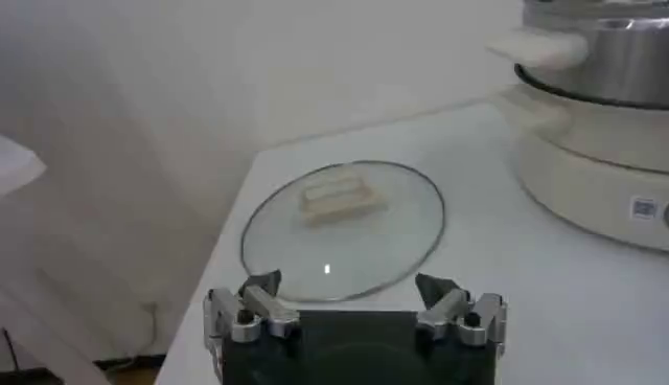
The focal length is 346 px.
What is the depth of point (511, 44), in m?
0.307
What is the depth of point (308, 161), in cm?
65.3
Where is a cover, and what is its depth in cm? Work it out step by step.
Location: (344, 226)
Opposite edges: (241, 245), (444, 218)
Size in the image = √((444 - 241)² + (245 - 218)²) = 205 px
Physical size ≈ 27.6 cm
Distance from the camera = focal length × physical size / size in the image = 346 × 27.6 / 205 = 46.6 cm
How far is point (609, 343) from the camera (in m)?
0.270
